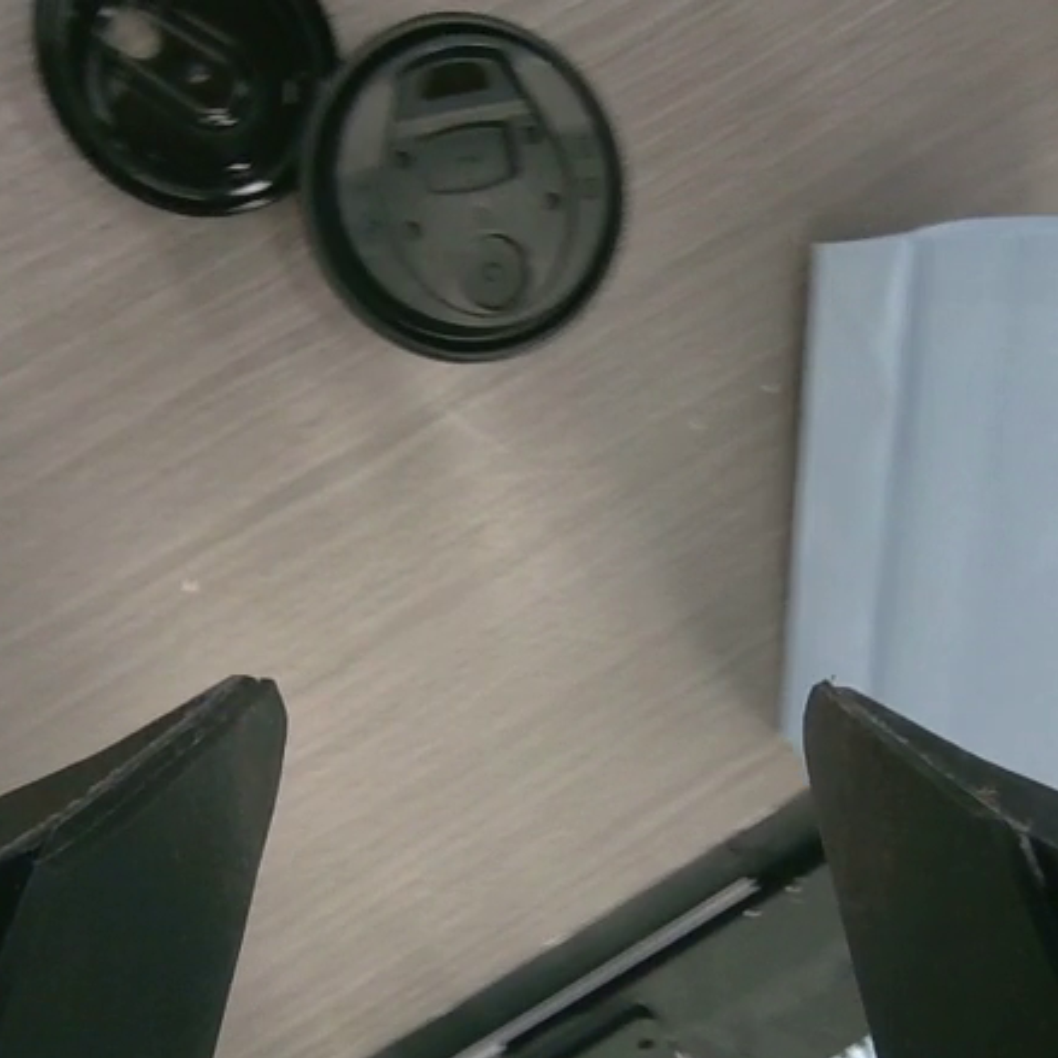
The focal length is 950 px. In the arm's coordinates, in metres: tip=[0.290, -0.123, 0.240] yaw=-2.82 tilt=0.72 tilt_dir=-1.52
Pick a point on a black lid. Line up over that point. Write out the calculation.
Black lid: pixel (461, 191)
Where the gripper would land: (411, 522)
Gap right in the image ≈ 0.006 m
Gap up in the image ≈ 0.099 m
Image right, in the arm's axes = (cos(yaw), sin(yaw)) = (cos(-2.82), sin(-2.82)) = (-0.949, -0.316)
Image up, in the arm's axes = (-sin(yaw), cos(yaw)) = (0.316, -0.949)
Move = gap right * image right + gap up * image up = 0.006 * (-0.949, -0.316) + 0.099 * (0.316, -0.949) = (0.026, -0.096) m
Target = tip + move = (0.290, -0.123) + (0.026, -0.096) = (0.316, -0.219) m
Length of the move = sqrt(0.026^2 + (-0.096)^2) = 0.099 m
Already lined up (within 0.02 m)? 0.099 >= 0.02, so no
